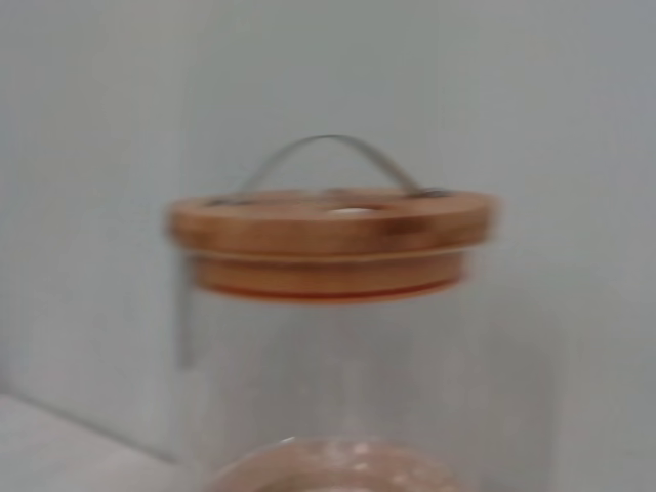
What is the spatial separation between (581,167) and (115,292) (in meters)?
0.510

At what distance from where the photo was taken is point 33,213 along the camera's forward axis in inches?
29.49

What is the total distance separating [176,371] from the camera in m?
0.652

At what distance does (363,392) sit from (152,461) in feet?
1.077

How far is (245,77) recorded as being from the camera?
0.522m

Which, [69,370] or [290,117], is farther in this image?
[69,370]

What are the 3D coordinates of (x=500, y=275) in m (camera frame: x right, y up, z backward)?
(0.110, -0.019, -0.415)

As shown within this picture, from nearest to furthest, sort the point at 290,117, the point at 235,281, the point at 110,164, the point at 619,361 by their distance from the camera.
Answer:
1. the point at 235,281
2. the point at 619,361
3. the point at 290,117
4. the point at 110,164

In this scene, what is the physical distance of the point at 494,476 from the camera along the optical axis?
44.2 centimetres

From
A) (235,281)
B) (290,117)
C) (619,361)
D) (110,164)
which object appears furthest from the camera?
(110,164)

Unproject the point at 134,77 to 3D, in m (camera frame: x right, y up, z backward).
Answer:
(-0.193, 0.164, -0.603)

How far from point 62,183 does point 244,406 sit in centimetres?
33.3

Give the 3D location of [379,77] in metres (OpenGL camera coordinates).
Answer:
(0.032, 0.122, -0.447)

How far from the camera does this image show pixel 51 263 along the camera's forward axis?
746 mm

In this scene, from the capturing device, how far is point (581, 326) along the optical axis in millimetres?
389

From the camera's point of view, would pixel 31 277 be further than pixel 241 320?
Yes

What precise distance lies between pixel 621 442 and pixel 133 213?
19.40 inches

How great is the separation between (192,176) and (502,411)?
35.0 cm

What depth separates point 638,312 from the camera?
14.46 inches

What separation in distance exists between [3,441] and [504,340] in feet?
2.122

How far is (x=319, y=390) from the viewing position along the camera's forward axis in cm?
52.7

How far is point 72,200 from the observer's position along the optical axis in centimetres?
70.4

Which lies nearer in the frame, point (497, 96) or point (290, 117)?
point (497, 96)
